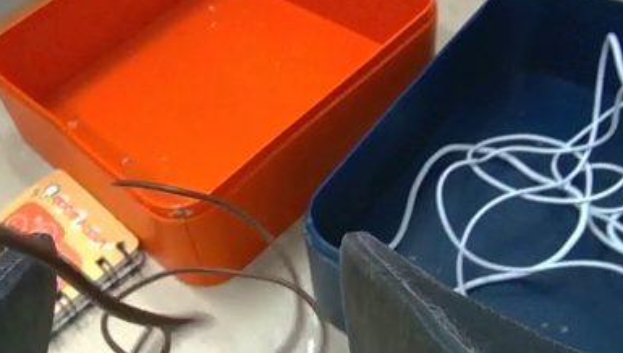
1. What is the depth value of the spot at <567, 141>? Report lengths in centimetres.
36.0 cm from the camera.
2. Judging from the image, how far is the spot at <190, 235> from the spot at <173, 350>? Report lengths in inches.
Around 2.2 in, point to point.
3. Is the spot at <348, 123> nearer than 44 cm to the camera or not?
Yes
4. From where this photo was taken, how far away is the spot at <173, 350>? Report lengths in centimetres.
The camera is 30.7 cm from the spot at <173, 350>.
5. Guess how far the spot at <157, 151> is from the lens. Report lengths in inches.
It's 15.0 in away.
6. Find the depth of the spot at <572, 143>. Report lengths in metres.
0.355 m from the camera.
